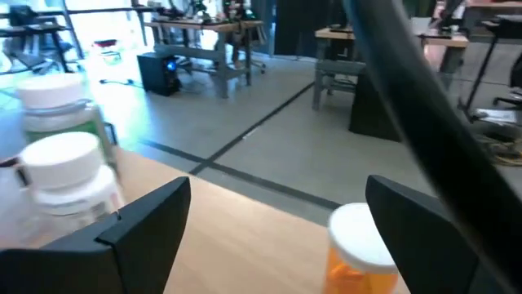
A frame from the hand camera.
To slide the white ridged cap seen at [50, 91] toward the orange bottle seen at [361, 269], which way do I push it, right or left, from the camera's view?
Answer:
right
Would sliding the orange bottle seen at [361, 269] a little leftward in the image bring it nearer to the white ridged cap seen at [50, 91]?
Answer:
yes
